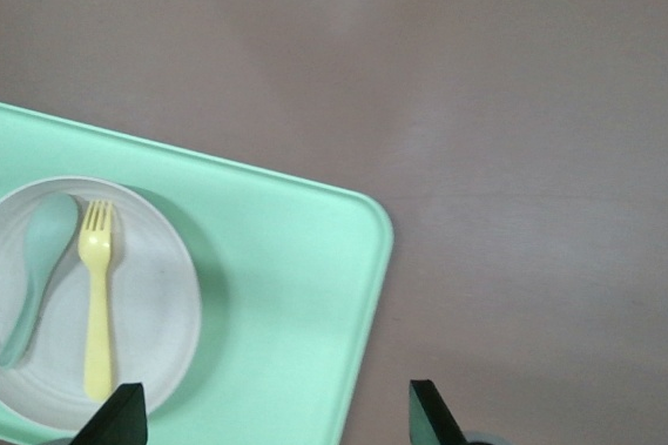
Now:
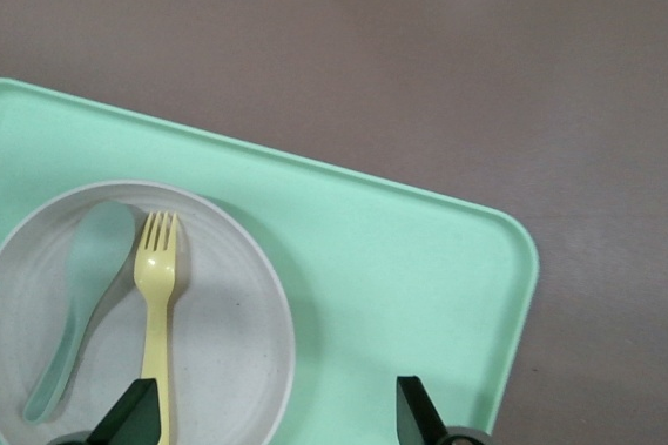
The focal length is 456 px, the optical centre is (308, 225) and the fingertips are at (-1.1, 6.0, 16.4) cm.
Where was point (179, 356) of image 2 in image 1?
[118, 314]
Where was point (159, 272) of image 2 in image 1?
[98, 248]
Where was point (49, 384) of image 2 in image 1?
[16, 338]
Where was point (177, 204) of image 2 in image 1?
[111, 194]
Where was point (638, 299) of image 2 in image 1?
[474, 261]
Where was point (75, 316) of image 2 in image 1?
[34, 284]
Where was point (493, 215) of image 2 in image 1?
[358, 198]
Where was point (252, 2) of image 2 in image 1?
[170, 31]
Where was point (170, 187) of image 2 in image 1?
[103, 181]
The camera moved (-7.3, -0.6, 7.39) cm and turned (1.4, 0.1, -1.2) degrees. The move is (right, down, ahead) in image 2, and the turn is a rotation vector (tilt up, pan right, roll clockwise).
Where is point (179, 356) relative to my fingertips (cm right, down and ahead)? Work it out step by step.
Match in image 1: (118, 314)
Lens distortion: small
Corrected for the turn = (118, 314) rotated by (-1.4, -0.1, 1.2) degrees = (114, 322)
Disparity in x = 114 - 179 = -65 px
Pixels from centre = 114 - 308 = -194 px
Depth = (focal length * move right - pixels from centre * move ahead) / disparity = (456 * (-7.3) - (-194) * 7.39) / (-65) = (-3328.8 - (-1433.66)) / (-65) = -1895.14 / (-65) = 29.2 cm
Right of the camera = (x - centre x) * depth / focal length = (179 - 308) * 29.2 / 456 = -8.3 cm
Down from the camera = (y - centre y) * depth / focal length = (356 - 225) * 29.2 / 456 = 8.4 cm
Offset = (right, down, depth) - fingertips = (-8.3, 8.4, 29.2) - (-1.1, 6.0, 16.4) = (-7.2, 2.4, 12.8) cm
Would the fingertips close on that exact spot? no
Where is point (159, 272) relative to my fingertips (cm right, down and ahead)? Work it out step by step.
Match in image 1: (98, 248)
Lens distortion: small
Corrected for the turn = (98, 248) rotated by (-1.4, -0.1, 1.2) degrees = (96, 255)
Disparity in x = 96 - 159 = -63 px
Pixels from centre = 96 - 308 = -212 px
Depth = (focal length * move right - pixels from centre * move ahead) / disparity = (456 * (-7.3) - (-212) * 7.39) / (-63) = (-3328.8 - (-1566.68)) / (-63) = -1762.12 / (-63) = 28.0 cm
Right of the camera = (x - centre x) * depth / focal length = (159 - 308) * 28.0 / 456 = -9.1 cm
Down from the camera = (y - centre y) * depth / focal length = (272 - 225) * 28.0 / 456 = 2.9 cm
Offset = (right, down, depth) - fingertips = (-9.1, 2.9, 28.0) - (-1.1, 6.0, 16.4) = (-8.0, -3.1, 11.6) cm
Would the fingertips close on that exact spot? no
